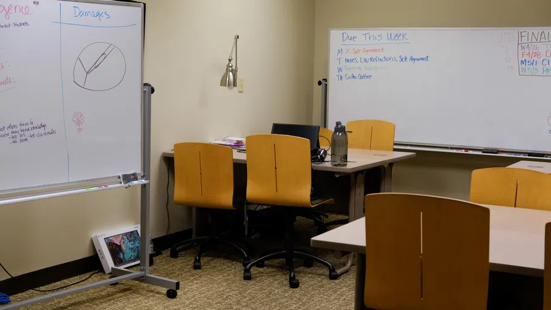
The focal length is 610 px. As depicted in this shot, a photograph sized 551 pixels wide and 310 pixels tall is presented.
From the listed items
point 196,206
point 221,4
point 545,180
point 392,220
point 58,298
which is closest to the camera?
point 392,220

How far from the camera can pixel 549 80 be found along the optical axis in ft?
16.5

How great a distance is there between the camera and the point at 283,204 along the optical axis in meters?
3.94

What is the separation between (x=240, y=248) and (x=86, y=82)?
1.75 m

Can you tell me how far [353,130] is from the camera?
5379 millimetres

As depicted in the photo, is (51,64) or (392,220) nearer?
(392,220)

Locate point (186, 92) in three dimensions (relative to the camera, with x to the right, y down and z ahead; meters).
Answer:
(-0.69, -0.49, 4.73)

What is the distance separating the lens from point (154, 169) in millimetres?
4477

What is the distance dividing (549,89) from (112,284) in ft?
12.3

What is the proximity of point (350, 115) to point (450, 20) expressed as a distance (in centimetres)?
130

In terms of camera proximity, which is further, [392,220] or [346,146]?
[346,146]

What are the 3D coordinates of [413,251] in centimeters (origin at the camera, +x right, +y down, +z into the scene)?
(43, 30, 192)

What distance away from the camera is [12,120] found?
277 centimetres

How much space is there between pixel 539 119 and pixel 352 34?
1.81 meters

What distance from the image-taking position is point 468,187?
18.9 feet

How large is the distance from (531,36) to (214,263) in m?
3.19

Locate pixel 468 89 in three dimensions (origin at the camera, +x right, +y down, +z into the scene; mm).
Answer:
(1703, -573, 5379)

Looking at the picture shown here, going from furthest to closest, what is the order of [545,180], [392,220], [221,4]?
[221,4], [545,180], [392,220]

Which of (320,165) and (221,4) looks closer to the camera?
(320,165)

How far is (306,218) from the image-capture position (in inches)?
221

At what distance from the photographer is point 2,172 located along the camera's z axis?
2.74m

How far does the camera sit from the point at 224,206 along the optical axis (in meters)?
4.07

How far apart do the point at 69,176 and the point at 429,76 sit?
3.58 metres
